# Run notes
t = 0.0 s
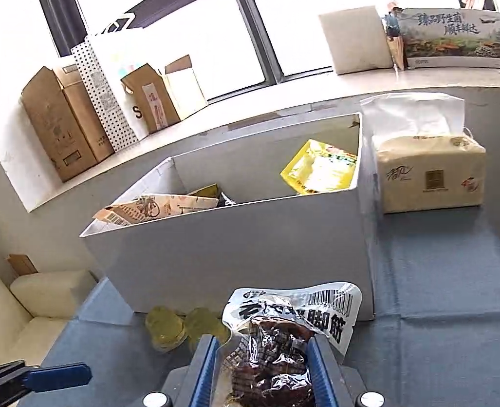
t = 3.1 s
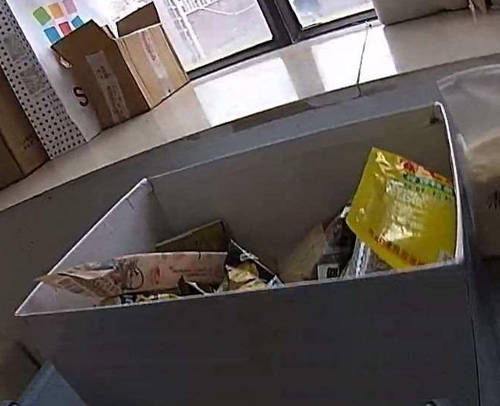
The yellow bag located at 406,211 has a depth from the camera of 10.3 inches.
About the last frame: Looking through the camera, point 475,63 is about 15.2 inches away.
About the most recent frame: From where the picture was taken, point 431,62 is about 16.5 inches away.
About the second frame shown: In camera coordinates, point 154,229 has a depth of 17.7 inches.
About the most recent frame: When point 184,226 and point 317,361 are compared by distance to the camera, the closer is point 317,361.
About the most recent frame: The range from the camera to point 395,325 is 7.3 inches.
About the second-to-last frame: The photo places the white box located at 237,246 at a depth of 8.7 inches.
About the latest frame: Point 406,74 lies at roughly 16.3 inches from the camera.
